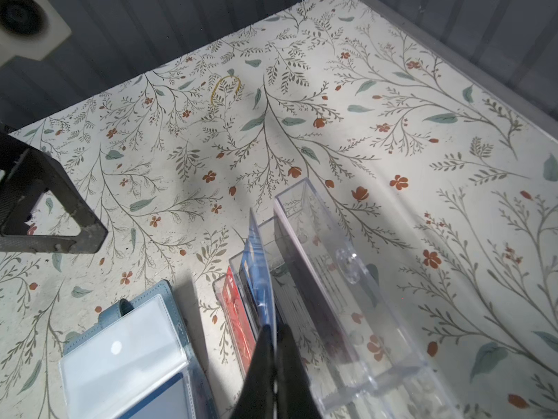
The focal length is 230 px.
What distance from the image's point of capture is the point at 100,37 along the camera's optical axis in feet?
1.355

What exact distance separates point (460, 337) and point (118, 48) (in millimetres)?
627

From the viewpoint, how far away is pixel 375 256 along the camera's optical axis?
21.1 centimetres

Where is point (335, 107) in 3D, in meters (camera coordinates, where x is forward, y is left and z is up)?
(0.299, -0.072, 0.123)

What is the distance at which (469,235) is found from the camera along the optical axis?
0.204 m

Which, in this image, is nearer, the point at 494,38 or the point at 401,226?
the point at 401,226

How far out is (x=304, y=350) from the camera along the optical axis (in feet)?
0.616

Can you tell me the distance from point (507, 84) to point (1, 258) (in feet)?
2.168

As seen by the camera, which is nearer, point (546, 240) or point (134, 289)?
point (546, 240)

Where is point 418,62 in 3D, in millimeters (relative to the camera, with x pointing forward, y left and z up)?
(306, -183, 180)

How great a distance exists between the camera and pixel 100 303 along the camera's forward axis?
0.240m

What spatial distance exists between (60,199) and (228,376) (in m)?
0.170

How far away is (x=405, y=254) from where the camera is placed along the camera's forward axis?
0.678 ft

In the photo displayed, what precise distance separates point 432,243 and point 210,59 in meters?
0.421

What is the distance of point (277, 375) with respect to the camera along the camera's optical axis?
6.9 cm

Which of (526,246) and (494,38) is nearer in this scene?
(526,246)

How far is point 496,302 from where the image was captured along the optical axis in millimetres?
180
